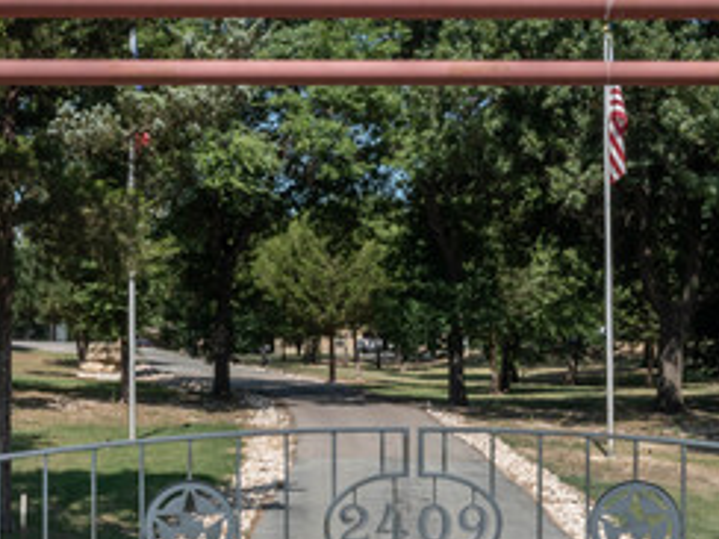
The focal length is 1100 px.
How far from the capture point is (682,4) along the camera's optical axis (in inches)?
290

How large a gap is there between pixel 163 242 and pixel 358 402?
29.1 feet

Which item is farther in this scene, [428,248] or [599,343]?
[599,343]

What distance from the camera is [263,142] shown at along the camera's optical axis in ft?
116

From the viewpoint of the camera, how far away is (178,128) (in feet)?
54.1

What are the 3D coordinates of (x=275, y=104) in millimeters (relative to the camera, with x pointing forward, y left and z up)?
(37707, 2821, 5451)

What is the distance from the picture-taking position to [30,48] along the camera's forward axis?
1426cm

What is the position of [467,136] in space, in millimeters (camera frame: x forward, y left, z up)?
(32770, -3149, 3810)

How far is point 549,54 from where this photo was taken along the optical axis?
100 ft

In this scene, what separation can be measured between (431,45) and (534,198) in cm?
564

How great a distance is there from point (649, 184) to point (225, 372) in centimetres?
1640

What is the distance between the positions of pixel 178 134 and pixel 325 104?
66.6 feet

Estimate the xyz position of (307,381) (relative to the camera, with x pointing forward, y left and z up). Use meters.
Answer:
(54.21, 2.56, -5.61)

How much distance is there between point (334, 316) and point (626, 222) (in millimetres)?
19756

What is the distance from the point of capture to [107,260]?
651 inches

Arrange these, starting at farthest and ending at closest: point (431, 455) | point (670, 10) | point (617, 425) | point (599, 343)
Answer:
point (599, 343), point (617, 425), point (431, 455), point (670, 10)

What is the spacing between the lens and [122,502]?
18.4 meters

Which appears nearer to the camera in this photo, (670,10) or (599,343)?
(670,10)

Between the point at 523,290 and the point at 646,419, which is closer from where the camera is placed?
the point at 646,419

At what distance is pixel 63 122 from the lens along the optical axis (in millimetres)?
14518

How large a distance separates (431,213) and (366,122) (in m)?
3.80

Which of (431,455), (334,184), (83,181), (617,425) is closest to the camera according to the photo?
(83,181)

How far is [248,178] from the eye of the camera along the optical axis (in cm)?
3581
